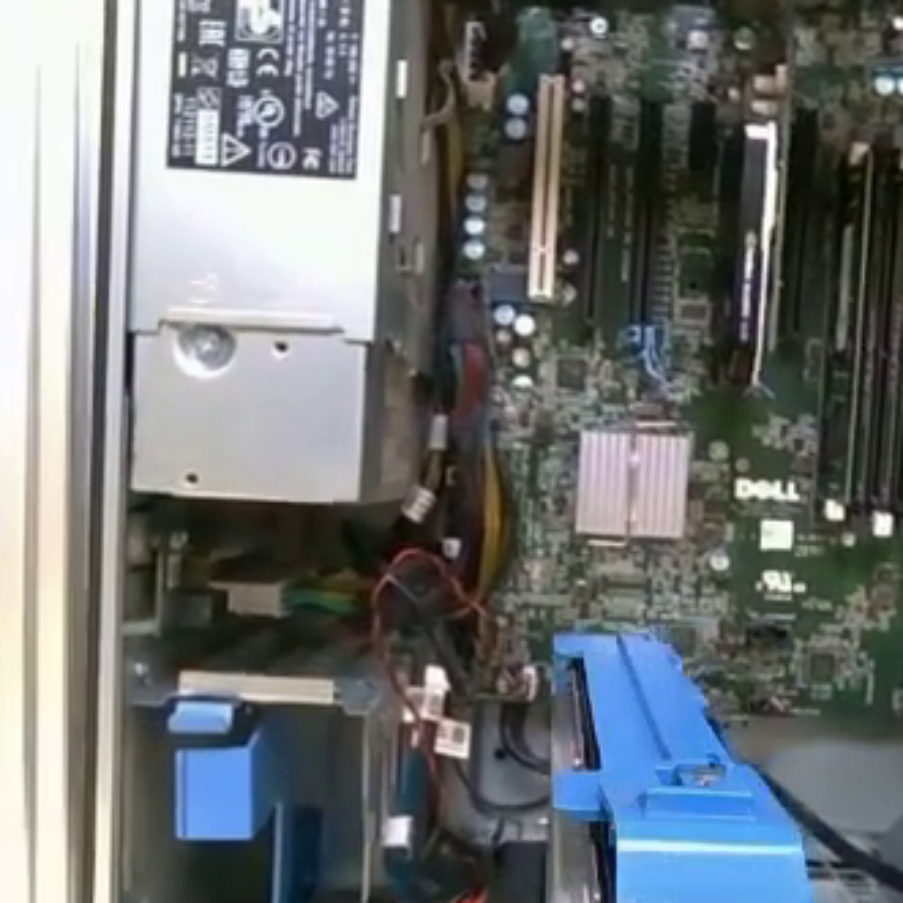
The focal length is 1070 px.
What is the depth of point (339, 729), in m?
0.371
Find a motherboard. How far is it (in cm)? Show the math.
Pixel: (857, 293)
Edges: (831, 715), (864, 1)
Size in pixels = √((864 − 831)² + (715 − 1)²) = 715 px
Real size ≈ 29.0 cm
Distance = focal length × real size ÷ size in pixels = 1070 × 29.0 ÷ 715 = 43.4 cm
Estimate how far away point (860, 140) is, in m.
0.419
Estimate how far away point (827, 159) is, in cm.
42.8
